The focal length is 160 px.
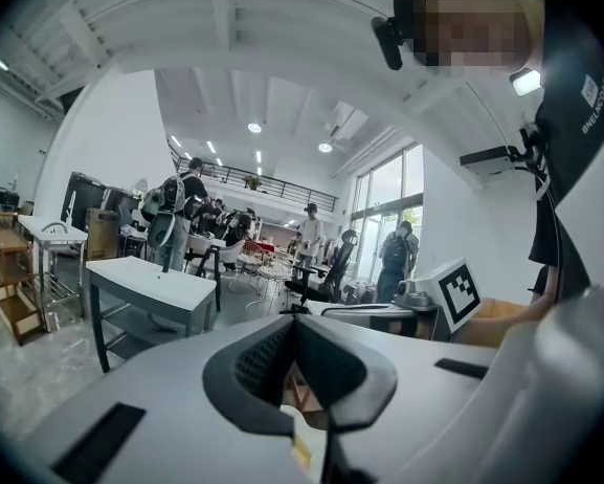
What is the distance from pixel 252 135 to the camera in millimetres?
5127

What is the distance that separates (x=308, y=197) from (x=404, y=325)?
6.77 meters

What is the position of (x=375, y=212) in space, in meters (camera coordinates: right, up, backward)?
(2.486, 0.998, -5.053)

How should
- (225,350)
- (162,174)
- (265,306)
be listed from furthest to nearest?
(162,174)
(265,306)
(225,350)

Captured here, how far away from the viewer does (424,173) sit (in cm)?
299.6

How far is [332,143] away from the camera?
16.623 feet

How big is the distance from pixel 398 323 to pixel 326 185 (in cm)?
707.3

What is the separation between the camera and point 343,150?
5.35 metres

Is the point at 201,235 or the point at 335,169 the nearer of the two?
the point at 201,235

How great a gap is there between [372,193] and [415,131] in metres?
4.29

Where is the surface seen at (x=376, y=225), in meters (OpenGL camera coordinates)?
(2.532, 0.542, -5.108)

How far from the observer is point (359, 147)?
4.83 metres

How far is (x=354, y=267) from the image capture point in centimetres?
561.6

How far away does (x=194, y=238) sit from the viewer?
183.3 centimetres

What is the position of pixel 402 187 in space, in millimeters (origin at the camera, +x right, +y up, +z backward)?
(2856, 1532, -3934)

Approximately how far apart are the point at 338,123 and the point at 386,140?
1.58m

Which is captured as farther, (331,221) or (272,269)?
(331,221)

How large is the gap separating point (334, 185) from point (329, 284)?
5.98 meters

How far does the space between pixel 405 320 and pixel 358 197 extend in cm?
671.0

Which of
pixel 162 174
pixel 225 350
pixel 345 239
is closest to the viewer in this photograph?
pixel 225 350

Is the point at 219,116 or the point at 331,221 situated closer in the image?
the point at 219,116

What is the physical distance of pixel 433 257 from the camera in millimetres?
2615

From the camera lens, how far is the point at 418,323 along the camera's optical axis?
0.506 ft
